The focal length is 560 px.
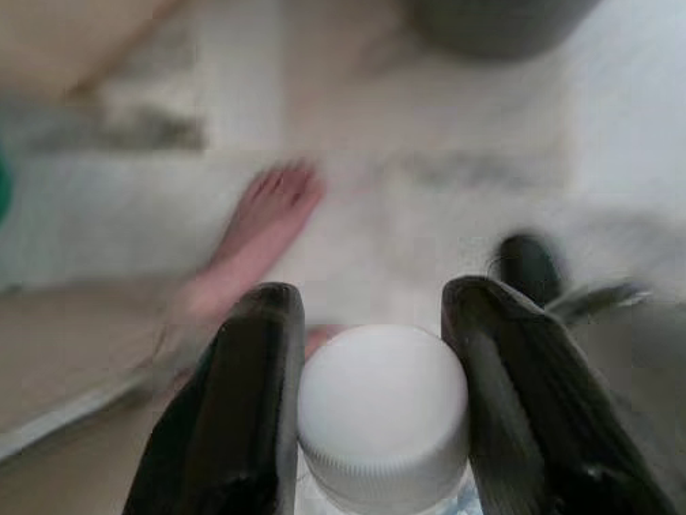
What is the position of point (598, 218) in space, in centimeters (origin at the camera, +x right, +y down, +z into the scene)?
(26.3, -4.0, 56.8)

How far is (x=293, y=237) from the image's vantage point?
0.639 metres

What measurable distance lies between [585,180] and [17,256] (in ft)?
2.672

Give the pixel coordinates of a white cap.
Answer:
(381, 417)

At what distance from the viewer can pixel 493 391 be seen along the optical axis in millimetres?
75

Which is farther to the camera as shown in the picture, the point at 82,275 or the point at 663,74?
the point at 82,275

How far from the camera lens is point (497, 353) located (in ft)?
0.239

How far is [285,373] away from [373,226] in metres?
0.563

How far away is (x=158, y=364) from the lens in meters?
0.554

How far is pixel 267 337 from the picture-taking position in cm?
7.3

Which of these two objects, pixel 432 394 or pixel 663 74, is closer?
pixel 432 394

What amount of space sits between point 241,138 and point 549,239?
0.376m

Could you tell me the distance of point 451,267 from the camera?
23.92 inches

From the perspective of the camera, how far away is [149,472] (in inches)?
2.41

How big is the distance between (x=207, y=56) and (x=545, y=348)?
69.3 centimetres

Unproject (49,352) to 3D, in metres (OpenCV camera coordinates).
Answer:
(-0.232, 0.075, 0.428)

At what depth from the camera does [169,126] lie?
71.2cm

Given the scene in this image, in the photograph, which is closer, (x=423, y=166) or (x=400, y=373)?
(x=400, y=373)
